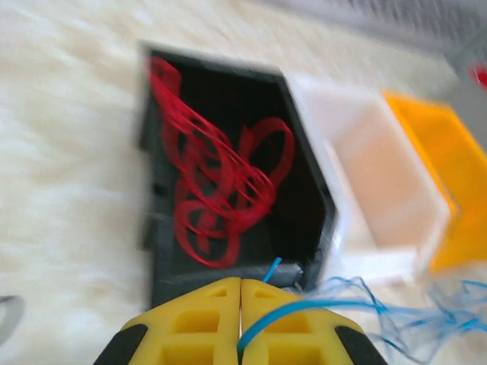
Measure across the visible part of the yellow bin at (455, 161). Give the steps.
True size: about 18.1 cm
Opposite edges: (429, 103), (471, 262)
Size in the image = sqrt((471 - 429)^2 + (262 - 103)^2) = 164 px
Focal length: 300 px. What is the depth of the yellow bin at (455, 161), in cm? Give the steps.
Distance from the camera = focal length * true size / size in the image = 300 * 18.1 / 164 = 33.1 cm
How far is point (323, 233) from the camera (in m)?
0.199
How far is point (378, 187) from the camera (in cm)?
30.0
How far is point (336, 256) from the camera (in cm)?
21.1
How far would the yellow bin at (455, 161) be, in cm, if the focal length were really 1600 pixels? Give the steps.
Distance from the camera = focal length * true size / size in the image = 1600 * 18.1 / 164 = 176.6 cm
